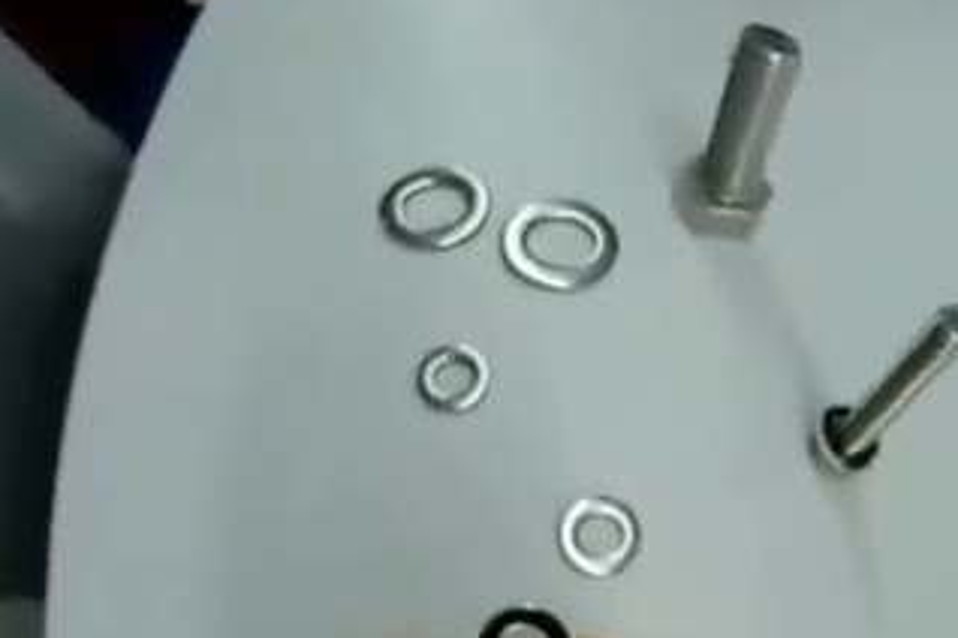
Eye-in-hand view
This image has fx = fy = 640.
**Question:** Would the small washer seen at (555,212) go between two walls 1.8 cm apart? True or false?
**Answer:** False

